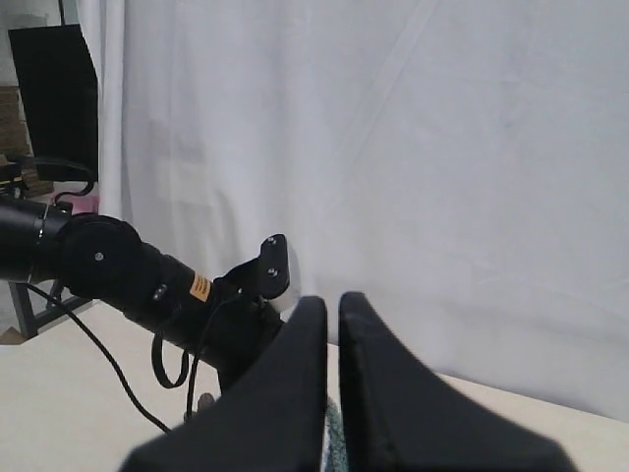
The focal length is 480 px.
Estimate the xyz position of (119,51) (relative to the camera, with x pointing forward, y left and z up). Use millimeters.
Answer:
(837, 332, 282)

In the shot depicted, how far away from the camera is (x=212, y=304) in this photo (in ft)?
1.461

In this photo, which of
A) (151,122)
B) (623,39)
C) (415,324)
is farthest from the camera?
(151,122)

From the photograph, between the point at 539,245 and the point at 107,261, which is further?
the point at 539,245

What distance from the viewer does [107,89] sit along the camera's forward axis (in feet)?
2.786

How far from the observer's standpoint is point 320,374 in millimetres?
85

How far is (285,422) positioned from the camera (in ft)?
0.206

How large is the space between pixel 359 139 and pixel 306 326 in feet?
2.141

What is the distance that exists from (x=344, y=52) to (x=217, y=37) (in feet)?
0.715

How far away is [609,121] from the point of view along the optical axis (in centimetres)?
58.5

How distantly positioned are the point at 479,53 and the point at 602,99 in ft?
0.514

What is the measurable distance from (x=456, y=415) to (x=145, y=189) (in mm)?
919

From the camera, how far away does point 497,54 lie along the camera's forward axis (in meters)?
0.622

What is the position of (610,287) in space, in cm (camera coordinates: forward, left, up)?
(62.8, -38.1, -9.1)

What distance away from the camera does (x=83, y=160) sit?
1.168 meters

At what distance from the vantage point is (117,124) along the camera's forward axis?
2.911 feet

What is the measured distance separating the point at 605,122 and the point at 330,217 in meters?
0.395

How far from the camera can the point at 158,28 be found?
0.816 meters

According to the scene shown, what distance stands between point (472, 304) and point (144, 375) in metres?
0.506

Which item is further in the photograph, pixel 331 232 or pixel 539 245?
pixel 331 232

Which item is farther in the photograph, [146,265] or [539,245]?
[539,245]

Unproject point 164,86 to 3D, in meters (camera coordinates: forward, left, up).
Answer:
(0.839, 0.257, 0.225)

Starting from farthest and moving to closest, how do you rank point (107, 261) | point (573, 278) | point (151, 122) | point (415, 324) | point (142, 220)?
point (142, 220)
point (151, 122)
point (415, 324)
point (573, 278)
point (107, 261)
